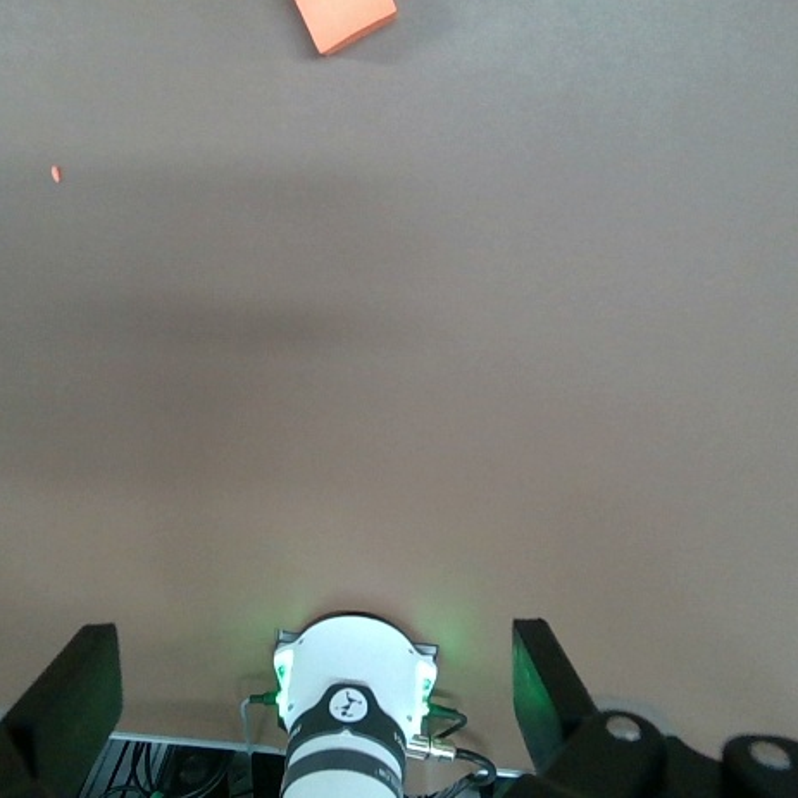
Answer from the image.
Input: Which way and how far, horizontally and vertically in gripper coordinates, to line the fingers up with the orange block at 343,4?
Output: Right 2 millimetres / up 290 millimetres.
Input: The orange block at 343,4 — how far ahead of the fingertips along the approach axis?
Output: 334 millimetres.
